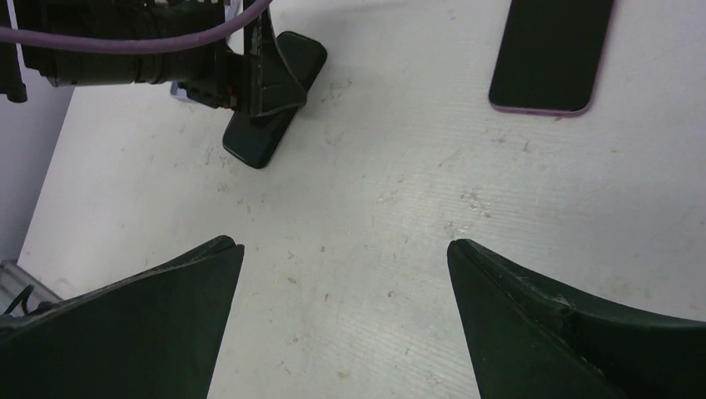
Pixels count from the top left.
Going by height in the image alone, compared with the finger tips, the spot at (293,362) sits lower.
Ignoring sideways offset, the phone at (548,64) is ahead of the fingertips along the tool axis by 16.6 cm.
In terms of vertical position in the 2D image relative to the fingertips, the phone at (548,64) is further up.
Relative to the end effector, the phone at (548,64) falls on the right.
